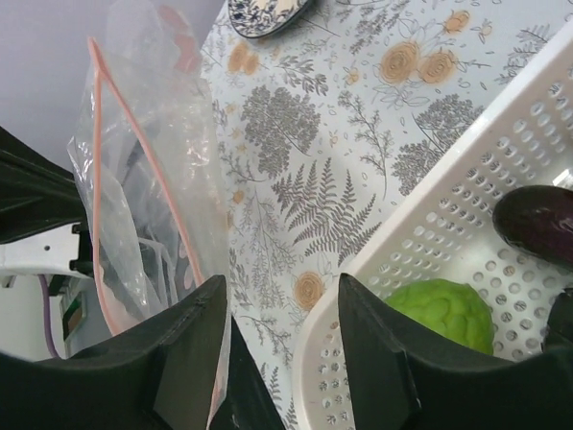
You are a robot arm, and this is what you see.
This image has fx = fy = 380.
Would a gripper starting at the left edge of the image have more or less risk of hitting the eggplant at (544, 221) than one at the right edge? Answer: less
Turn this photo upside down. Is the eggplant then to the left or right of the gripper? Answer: left
